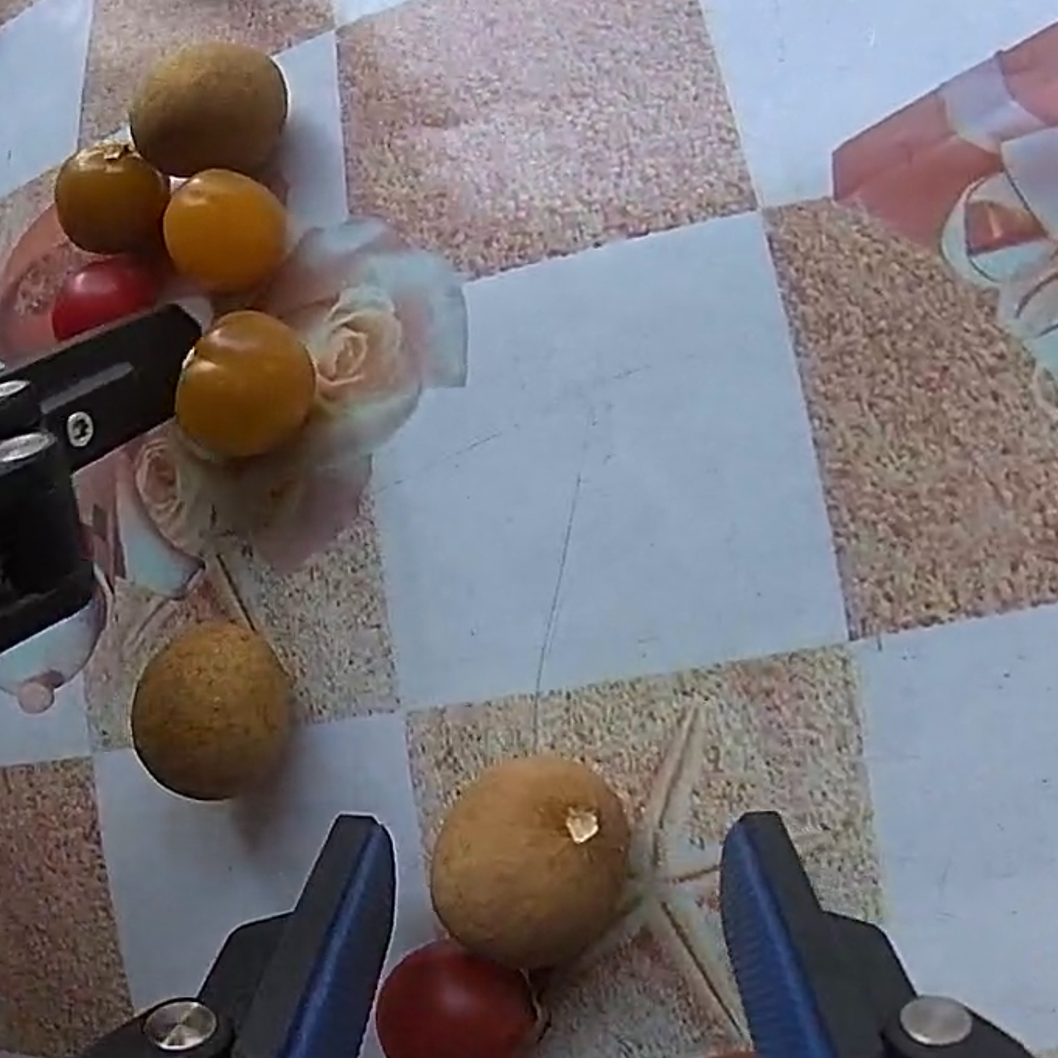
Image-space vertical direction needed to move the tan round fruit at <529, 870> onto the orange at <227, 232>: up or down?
Up.

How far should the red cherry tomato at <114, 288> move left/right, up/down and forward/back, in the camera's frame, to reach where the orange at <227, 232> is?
2.4 centimetres to the right, 0.5 centimetres up and 0.7 centimetres back.

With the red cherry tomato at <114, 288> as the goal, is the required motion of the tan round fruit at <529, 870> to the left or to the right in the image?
Left.

